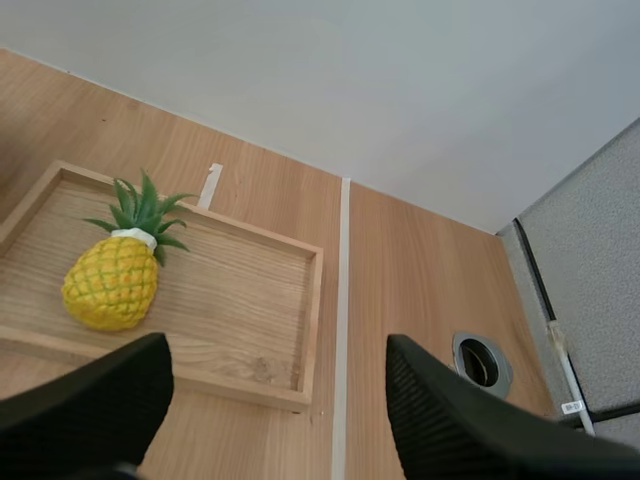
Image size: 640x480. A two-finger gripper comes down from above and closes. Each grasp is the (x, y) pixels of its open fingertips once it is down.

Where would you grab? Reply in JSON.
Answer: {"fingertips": [[86, 236], [175, 264]]}

